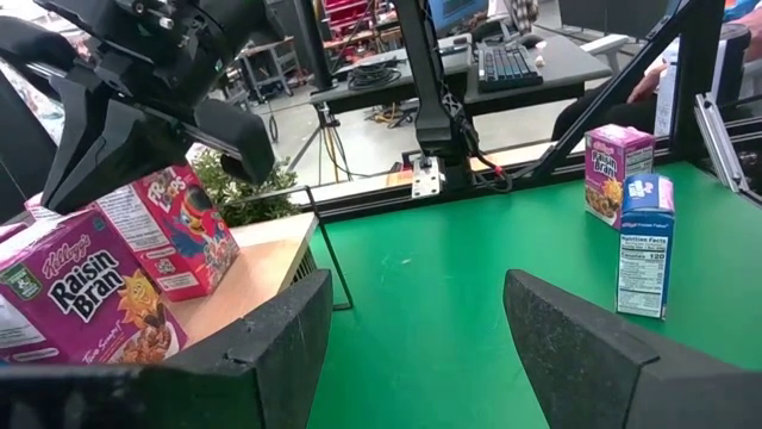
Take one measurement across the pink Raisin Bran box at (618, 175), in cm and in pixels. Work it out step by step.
Physical span ≈ 13.0 cm
Endpoints: (617, 229), (620, 126)
Span in the image = sqrt((620 - 617)^2 + (229 - 126)^2) = 103 px
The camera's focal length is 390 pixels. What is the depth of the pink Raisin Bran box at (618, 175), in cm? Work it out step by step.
Depth = focal length * physical span / span in the image = 390 * 13.0 / 103 = 49.2 cm
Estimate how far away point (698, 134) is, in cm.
57.4
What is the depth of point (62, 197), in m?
0.22
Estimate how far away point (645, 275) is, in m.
0.35
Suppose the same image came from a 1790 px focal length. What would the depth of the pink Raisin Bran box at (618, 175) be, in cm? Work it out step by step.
Depth = focal length * physical span / span in the image = 1790 * 13.0 / 103 = 225.9 cm
